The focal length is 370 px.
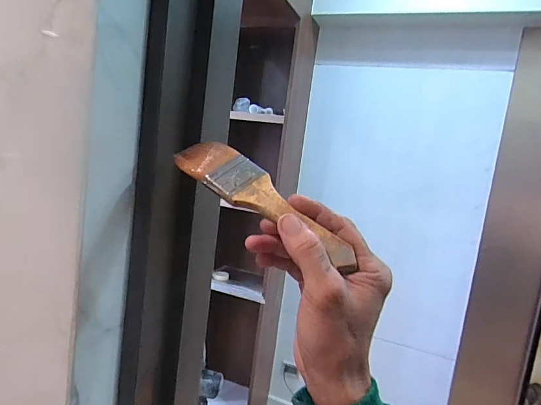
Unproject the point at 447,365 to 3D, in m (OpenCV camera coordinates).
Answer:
(1.079, 0.995, 2.271)

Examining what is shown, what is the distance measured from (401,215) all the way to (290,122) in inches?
39.04

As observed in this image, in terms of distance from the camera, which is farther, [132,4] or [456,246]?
[456,246]

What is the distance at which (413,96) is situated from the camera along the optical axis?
2.219 meters

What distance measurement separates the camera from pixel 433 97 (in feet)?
7.011

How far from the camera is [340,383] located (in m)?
0.246

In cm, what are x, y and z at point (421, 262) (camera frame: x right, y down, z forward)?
(96.4, 38.3, 237.7)

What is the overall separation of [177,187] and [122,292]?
0.356 ft

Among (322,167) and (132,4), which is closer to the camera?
(132,4)

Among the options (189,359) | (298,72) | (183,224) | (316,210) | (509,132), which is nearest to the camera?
(316,210)

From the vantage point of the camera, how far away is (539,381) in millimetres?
2115

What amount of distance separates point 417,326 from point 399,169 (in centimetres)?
105.5

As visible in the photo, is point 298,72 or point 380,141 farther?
point 380,141

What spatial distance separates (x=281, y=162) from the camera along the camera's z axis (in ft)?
6.791

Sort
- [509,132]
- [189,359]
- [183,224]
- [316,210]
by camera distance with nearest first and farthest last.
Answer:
[316,210] < [183,224] < [189,359] < [509,132]

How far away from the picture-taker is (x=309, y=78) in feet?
7.390

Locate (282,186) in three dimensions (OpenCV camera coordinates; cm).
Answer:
(6.8, -9.0, 209.7)

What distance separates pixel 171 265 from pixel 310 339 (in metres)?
0.180

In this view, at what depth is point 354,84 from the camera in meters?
2.381

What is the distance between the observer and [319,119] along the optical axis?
2555mm

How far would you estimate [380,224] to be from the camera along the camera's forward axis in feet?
8.414

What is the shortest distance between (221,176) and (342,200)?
245.3cm

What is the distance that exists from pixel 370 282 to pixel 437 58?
211.8 cm
